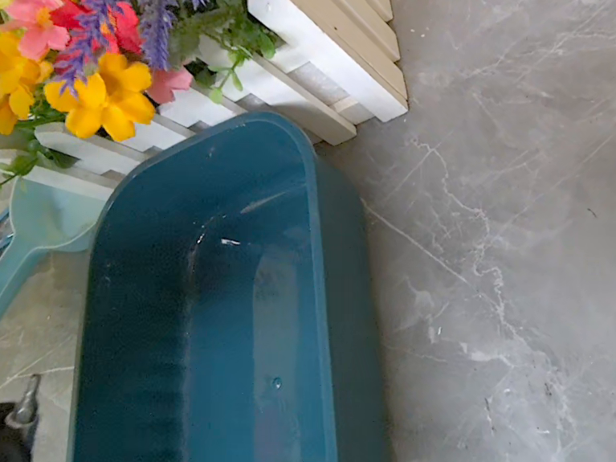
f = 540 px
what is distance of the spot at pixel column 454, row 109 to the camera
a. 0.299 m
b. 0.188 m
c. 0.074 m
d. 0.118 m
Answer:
a.
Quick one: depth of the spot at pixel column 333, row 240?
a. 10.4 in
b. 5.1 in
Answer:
a.
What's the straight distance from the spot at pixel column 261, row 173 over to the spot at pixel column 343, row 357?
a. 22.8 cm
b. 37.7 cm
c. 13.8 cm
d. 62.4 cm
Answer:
c.
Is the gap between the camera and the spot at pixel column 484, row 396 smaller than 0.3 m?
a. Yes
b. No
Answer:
a.
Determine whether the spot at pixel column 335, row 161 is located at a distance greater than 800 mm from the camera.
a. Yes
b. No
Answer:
b.
